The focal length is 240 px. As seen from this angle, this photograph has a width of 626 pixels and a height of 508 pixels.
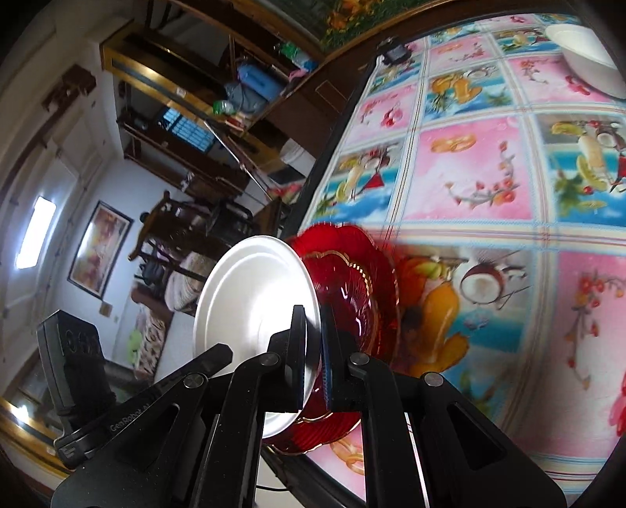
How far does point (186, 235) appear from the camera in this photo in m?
1.121

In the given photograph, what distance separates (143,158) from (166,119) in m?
1.084

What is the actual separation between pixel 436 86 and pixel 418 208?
213 millimetres

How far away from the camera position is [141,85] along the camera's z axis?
1.396 metres

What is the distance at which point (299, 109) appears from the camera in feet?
4.218

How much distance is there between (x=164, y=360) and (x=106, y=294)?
178.4 centimetres

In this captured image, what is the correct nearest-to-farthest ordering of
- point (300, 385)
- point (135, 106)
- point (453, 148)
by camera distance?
1. point (300, 385)
2. point (453, 148)
3. point (135, 106)

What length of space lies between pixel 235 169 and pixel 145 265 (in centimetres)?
238.9

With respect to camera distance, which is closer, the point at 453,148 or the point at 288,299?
the point at 288,299

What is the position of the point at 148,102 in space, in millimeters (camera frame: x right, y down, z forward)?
(-2414, -2296, 2463)

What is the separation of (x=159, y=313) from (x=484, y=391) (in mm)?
4498

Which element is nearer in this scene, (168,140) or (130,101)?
(130,101)

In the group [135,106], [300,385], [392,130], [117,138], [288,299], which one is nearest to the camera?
[300,385]

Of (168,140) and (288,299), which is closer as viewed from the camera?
(288,299)

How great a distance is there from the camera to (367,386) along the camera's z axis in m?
0.065

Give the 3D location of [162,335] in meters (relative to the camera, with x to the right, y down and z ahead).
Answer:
(-2.561, 1.377, 3.491)

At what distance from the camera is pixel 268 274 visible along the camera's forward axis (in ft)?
0.558

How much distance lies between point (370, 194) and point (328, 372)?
8.42 inches

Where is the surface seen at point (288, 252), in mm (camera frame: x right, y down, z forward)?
(-12, -2, 132)

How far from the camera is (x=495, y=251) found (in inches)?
5.09

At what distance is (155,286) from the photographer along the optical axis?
365.0 centimetres

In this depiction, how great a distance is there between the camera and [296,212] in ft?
1.175

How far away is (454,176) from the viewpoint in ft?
0.581
